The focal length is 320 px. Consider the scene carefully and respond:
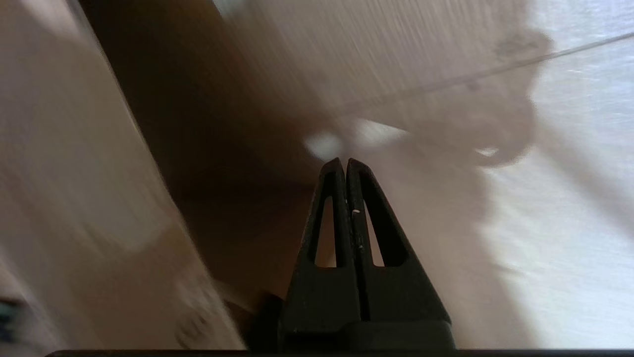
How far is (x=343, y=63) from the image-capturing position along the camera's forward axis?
222 millimetres

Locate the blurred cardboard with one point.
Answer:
[74,198]

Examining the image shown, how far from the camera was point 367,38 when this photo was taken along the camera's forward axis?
208 millimetres

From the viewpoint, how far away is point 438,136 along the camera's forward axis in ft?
0.75

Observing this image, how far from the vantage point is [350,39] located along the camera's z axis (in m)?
0.21

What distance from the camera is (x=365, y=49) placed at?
0.696 ft

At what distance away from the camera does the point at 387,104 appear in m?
0.23

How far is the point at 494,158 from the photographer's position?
22.4 centimetres

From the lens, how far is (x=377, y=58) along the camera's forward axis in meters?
0.21
